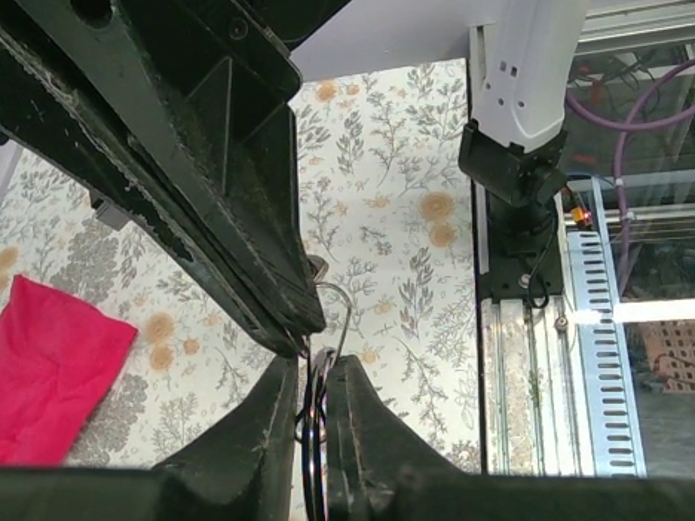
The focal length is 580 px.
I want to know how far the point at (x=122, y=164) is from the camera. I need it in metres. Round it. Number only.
0.12
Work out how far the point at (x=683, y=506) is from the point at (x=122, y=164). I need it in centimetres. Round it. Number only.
11
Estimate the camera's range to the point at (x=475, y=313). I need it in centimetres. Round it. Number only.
59
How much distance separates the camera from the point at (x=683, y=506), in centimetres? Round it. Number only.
3
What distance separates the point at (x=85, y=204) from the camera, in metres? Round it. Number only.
0.82
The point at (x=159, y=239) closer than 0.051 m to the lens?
no
